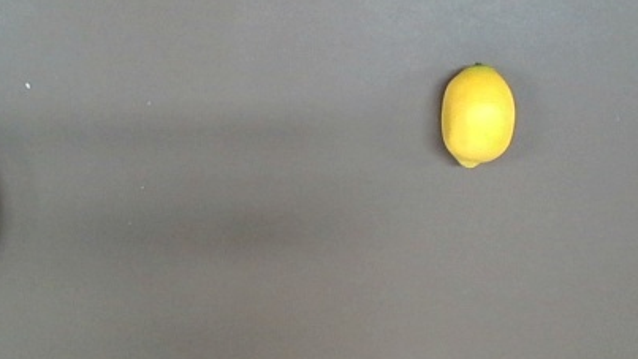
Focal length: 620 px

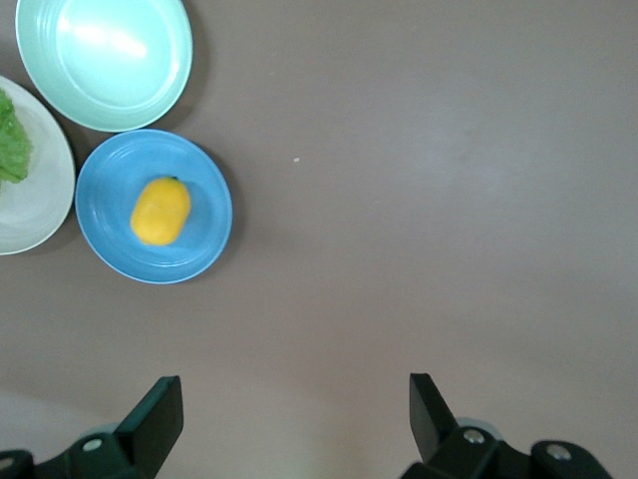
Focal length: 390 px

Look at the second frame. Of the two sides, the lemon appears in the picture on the left.
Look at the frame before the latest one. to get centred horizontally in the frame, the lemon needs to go left.
